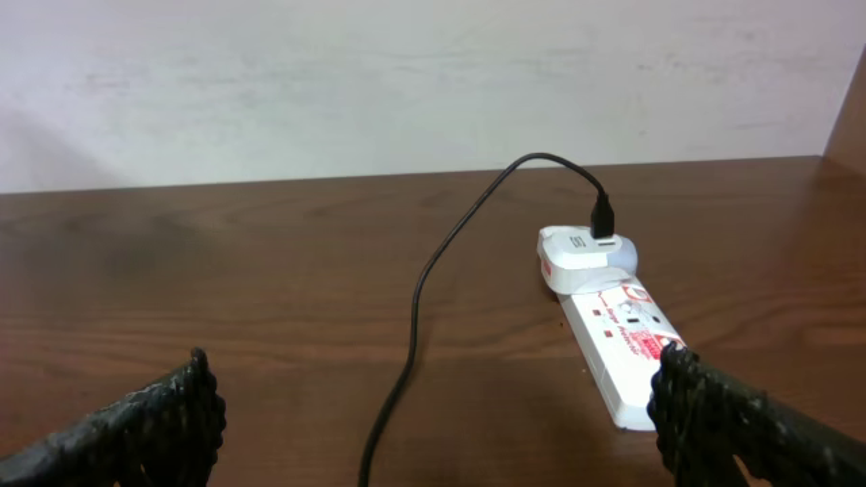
Moving straight along its axis, the tool tip reaches the level of the white adapter block at [624, 330] after 17.5 centimetres.
To grasp the white adapter block at [624, 330], the jaws have to slide right.
